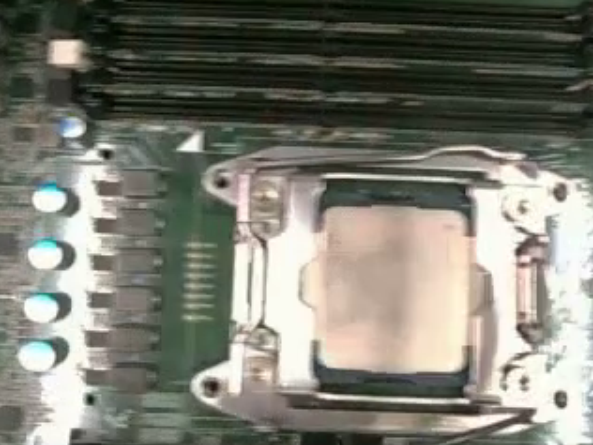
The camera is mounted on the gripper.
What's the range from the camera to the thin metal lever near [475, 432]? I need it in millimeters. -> 200
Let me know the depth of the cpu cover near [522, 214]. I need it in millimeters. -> 200
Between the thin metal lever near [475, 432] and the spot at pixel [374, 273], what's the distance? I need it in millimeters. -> 50
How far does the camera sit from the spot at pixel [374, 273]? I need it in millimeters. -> 197
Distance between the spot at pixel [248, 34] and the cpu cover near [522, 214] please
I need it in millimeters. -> 90
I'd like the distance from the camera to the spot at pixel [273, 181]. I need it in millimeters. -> 202
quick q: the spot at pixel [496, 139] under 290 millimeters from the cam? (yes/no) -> yes
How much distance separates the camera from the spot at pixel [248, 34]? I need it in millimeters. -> 206
